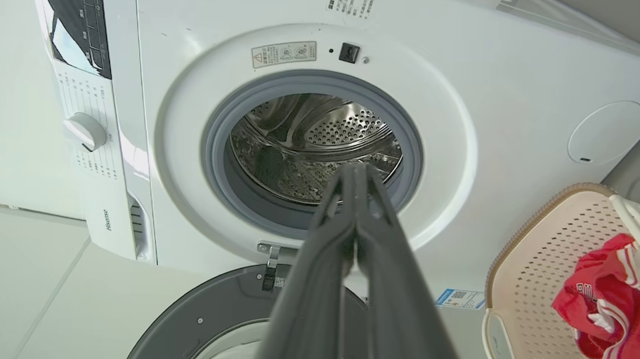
**If you measured straight from point (337, 135) to point (242, 73) with a ruler, what would you get? I need it in m.**
They're about 0.512 m apart.

**How far is point (69, 102) from where the picture was taken? I need it in m.**
It's 0.485 m away.

**What distance is point (498, 26) from the camera at? I need it in m.**
0.365 m from the camera.

**how far apart point (18, 107) and point (498, 26)
I need it in m.**
Close to 1.512 m.

**distance from camera to point (337, 135)? I need it in m.**
Point (337, 135) sits about 0.933 m away.

**Of the two, point (206, 64) and point (593, 6), which one is farther back?**
point (593, 6)

**the depth at point (18, 107)? I need it in m.**
The camera is 1.232 m from point (18, 107).

